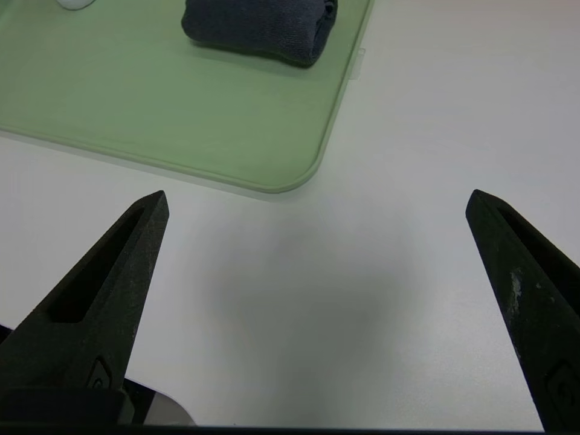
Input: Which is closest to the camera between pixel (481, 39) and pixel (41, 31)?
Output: Pixel (481, 39) is the nearer one.
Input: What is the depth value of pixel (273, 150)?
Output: Maybe 28.8 centimeters.
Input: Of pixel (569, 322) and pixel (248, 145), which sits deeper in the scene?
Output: Pixel (248, 145), I'd say.
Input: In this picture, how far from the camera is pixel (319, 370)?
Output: I'd estimate 23.1 centimeters.
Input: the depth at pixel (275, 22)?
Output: Estimated at 27.9 centimeters.
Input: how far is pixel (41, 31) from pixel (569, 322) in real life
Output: Close to 47.3 centimeters.
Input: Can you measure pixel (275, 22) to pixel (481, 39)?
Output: They're about 15.6 centimeters apart.
